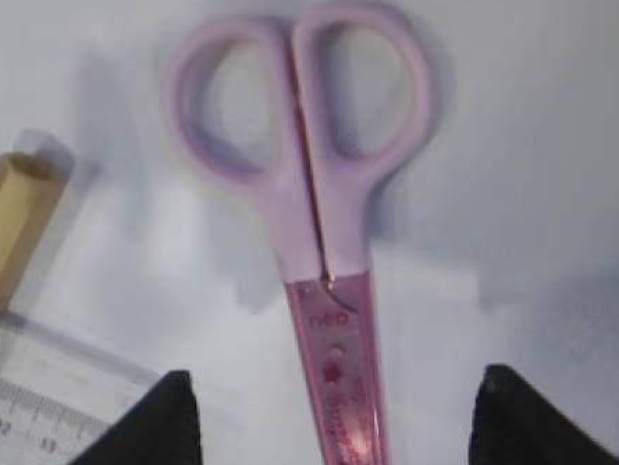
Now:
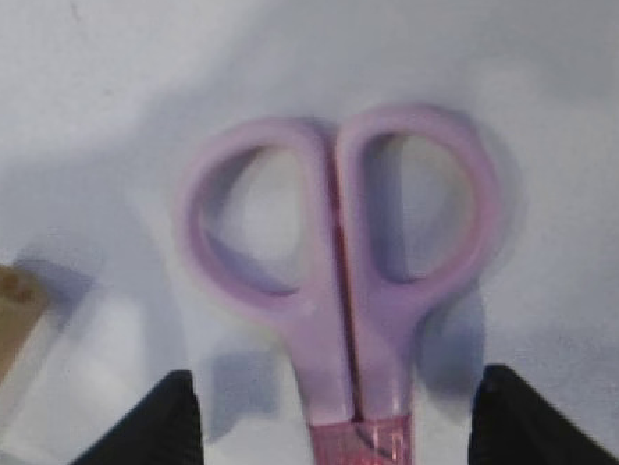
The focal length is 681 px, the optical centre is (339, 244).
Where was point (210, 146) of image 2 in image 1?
[189, 45]
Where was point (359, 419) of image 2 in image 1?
[326, 277]
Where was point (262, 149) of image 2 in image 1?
[233, 44]
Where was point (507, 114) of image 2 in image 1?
[435, 6]
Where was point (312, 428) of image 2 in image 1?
[286, 285]
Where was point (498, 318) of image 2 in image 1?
[440, 187]
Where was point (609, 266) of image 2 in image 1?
[531, 136]
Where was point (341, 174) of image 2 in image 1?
[298, 64]
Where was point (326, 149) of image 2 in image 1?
[285, 43]
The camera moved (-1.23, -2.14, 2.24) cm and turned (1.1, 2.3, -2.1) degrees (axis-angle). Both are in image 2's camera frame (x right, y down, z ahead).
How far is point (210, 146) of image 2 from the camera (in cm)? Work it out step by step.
Match in image 1: (189, 45)
Lens distortion: small
Without the rotation = (189, 45) rotated by (-1.1, -2.3, 2.1) degrees = (168, 51)
Shift in y = 51 - 146 = -95 px
Pixels from centre = 51 - 244 = -193 px
Depth = (focal length * move down - pixels from centre * move ahead) / shift = (681 * (-2.14) - (-193) * 2.24) / (-95) = (-1457.34 - (-432.32)) / (-95) = -1025.02 / (-95) = 10.8 cm
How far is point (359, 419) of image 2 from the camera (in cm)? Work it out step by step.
Match in image 1: (326, 277)
Lens distortion: small
Without the rotation = (326, 277) rotated by (-1.1, -2.3, 2.1) degrees = (297, 289)
Shift in y = 289 - 419 = -130 px
Pixels from centre = 289 - 244 = 45 px
Depth = (focal length * move down - pixels from centre * move ahead) / shift = (681 * (-2.14) - 45 * 2.24) / (-130) = (-1457.34 - 100.8) / (-130) = -1558.14 / (-130) = 12.0 cm
